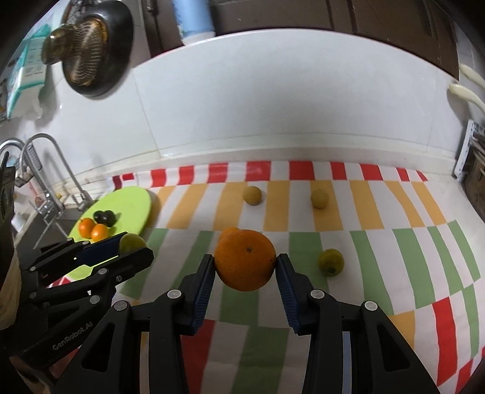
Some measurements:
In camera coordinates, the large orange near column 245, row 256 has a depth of four inches.
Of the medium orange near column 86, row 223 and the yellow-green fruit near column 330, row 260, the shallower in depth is the yellow-green fruit.
